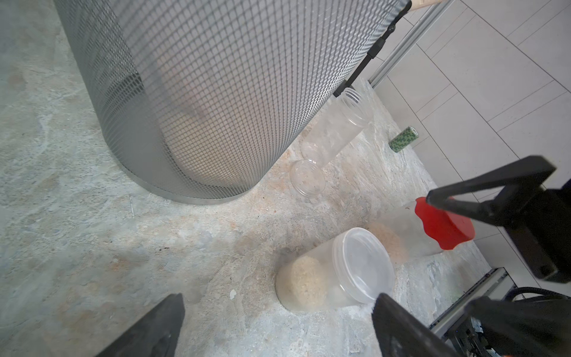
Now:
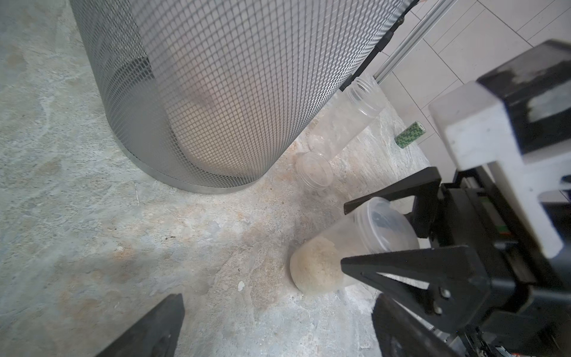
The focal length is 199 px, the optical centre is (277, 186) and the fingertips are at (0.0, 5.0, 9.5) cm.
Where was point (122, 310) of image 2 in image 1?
[117, 320]
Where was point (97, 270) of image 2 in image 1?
[94, 282]
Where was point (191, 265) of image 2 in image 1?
[184, 275]
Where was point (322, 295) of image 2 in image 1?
[312, 304]
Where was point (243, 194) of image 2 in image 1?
[236, 204]
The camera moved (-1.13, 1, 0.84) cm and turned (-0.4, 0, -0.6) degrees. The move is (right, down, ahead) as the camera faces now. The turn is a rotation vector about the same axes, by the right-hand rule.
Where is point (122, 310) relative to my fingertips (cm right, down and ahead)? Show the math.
In image 1: (117, 320)
Lens distortion: small
Without the rotation = (117, 320) rotated by (0.4, 0, 0.6) degrees = (116, 316)
Shift in x = 116 - 122 = -6 px, too small to triangulate
Estimated depth ≈ 15.5 cm
Right of the camera ≈ -12.0 cm
Down from the camera ≈ 9.0 cm
Offset = (right, down, depth) - fingertips = (-12.0, 9.0, 15.5) - (0.0, 5.0, 9.5) = (-12.0, 4.0, 6.0) cm
Would the fingertips close on that exact spot? no
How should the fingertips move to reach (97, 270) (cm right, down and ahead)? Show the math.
In image 1: (94, 282)
Lens distortion: small
Without the rotation = (94, 282) rotated by (0.4, 0, 0.6) degrees = (94, 278)
Shift in y = 278 - 270 = 8 px, too small to triangulate
Estimated depth ≈ 15.9 cm
Right of the camera ≈ -14.3 cm
Down from the camera ≈ 6.2 cm
Offset = (right, down, depth) - fingertips = (-14.3, 6.2, 15.9) - (0.0, 5.0, 9.5) = (-14.3, 1.2, 6.4) cm
Would the fingertips close on that exact spot? no
